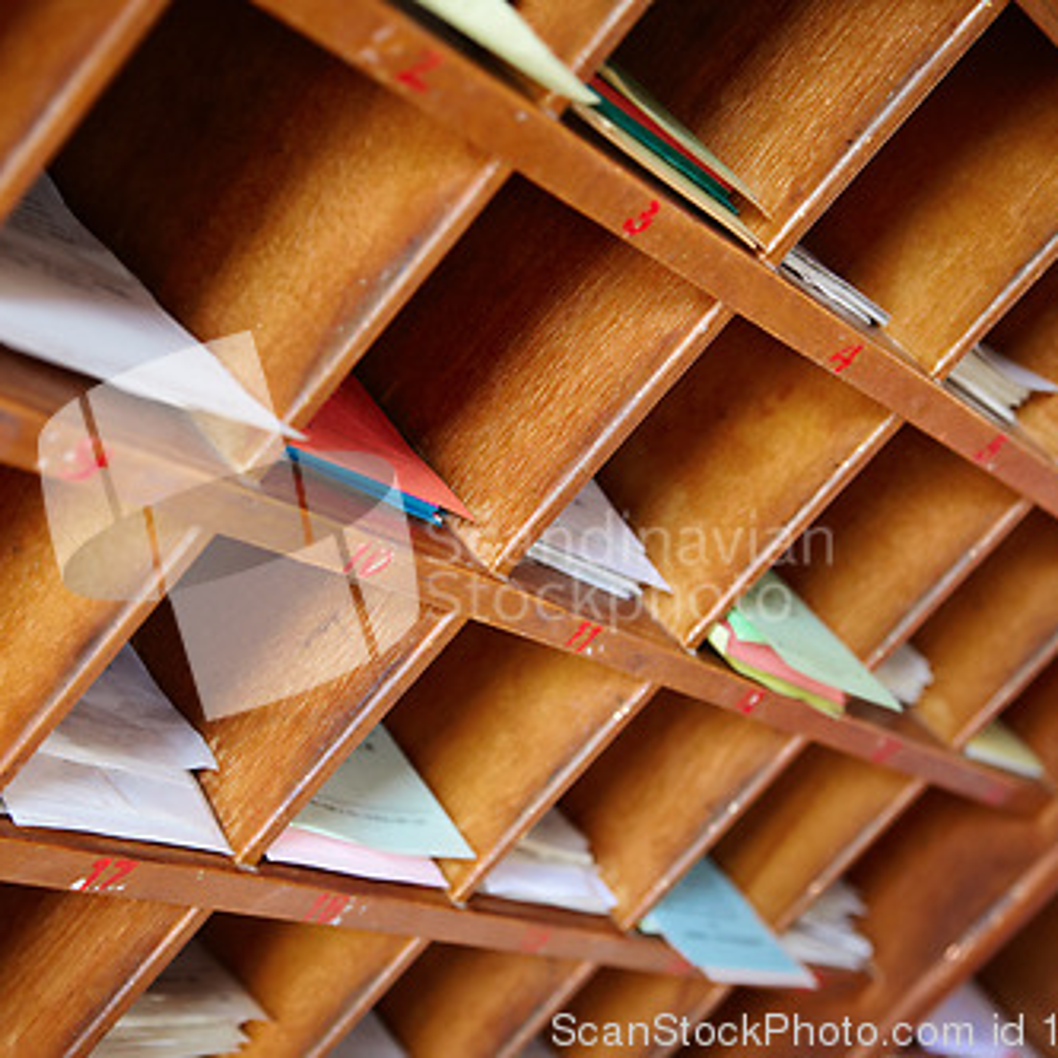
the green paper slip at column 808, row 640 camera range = 103.2 centimetres
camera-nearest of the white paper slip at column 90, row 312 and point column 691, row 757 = the white paper slip at column 90, row 312
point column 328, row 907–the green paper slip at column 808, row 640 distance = 27.5 centimetres
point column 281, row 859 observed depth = 86.4 centimetres
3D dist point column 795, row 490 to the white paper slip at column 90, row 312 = 35.6 centimetres
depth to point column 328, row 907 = 88.4 centimetres
